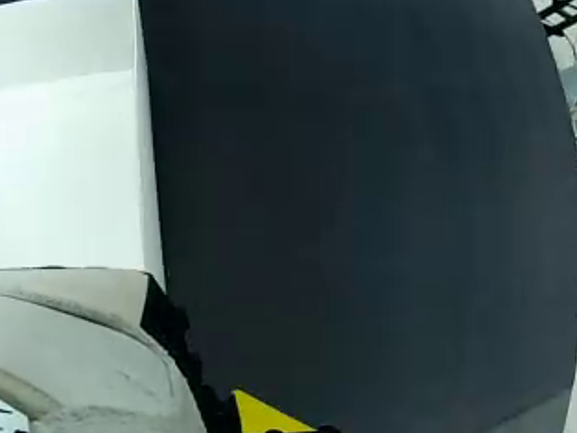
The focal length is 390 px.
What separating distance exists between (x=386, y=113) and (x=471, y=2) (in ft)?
0.95

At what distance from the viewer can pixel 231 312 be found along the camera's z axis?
14.63 inches

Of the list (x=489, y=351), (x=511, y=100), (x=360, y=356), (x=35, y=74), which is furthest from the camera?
(x=511, y=100)

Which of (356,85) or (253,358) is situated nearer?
(253,358)

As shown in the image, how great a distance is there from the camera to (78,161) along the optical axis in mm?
338

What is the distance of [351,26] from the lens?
431mm

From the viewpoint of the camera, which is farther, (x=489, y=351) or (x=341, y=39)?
(x=489, y=351)

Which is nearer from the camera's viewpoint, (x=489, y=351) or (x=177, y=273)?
(x=177, y=273)

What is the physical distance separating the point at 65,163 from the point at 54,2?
16.9 centimetres

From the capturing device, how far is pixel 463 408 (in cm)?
44.7

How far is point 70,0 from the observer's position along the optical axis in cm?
22.0

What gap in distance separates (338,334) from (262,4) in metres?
0.38

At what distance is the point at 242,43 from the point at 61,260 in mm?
296

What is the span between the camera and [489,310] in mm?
461

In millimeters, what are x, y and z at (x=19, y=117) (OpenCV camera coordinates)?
(-269, -110, 321)

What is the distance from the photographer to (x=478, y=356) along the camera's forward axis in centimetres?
45.5

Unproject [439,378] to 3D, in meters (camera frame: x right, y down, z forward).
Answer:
(0.200, 0.195, 0.436)

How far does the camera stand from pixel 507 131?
1.602 ft

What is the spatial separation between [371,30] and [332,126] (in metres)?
0.15

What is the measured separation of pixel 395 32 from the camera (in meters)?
0.45

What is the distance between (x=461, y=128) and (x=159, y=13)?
387mm

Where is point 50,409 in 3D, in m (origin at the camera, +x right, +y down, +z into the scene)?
(-0.042, 0.036, 0.055)

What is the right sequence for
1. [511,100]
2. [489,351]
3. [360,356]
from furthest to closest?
[511,100], [489,351], [360,356]
